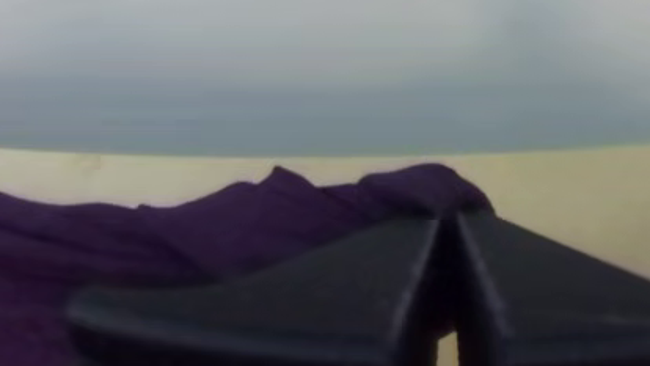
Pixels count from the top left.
### What depth does the camera see the spot at pixel (355, 99) at? Give it in inches. A rough figure will do.
19

### What is the distance between the camera and the spot at pixel (193, 173)? Give it in inches. A rough figure will do.
16

### Estimate the true distance between the spot at pixel (390, 91) and the spot at pixel (140, 365). Give it in inches. A rough figure will do.
18

### how far away is the spot at pixel (627, 233) from the camera in this shot
Give it in inches. A rough figure will do.
11

### Give the depth of the spot at pixel (390, 91) relative to the camera. Give it in inches. A rough figure will do.
19

### So how far away from us is the spot at pixel (316, 69) in this picture? Give it in inches. A rough figure will do.
19

### the spot at pixel (140, 365) further than 4.5 inches from cam
no

